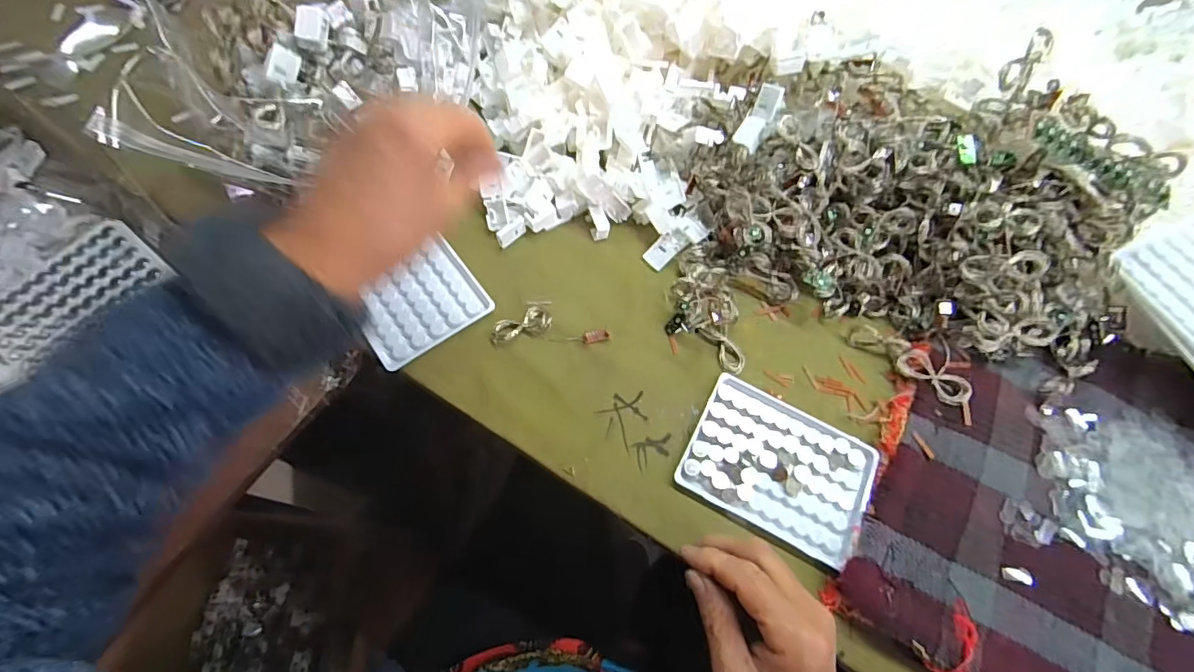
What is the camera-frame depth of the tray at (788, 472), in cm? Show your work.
Edges: (695, 427), (865, 514)
Physical span across the view ~ 13.9 cm
Apparent span = sqrt((865 - 695)**2 + (514 - 427)**2) = 191 px
Focal length ~ 520 px
Depth = focal length * physical span / apparent span = 520 * 13.9 / 191 = 37.8 cm
